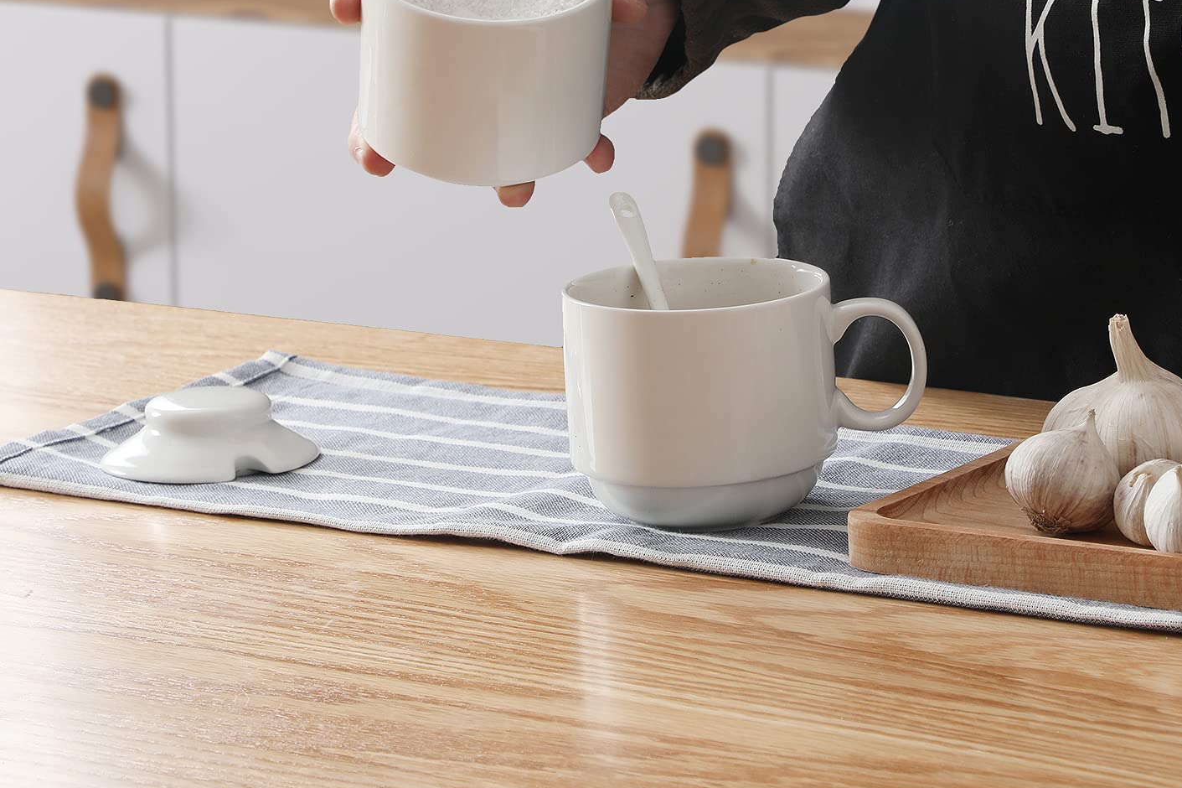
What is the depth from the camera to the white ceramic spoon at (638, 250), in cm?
180.0
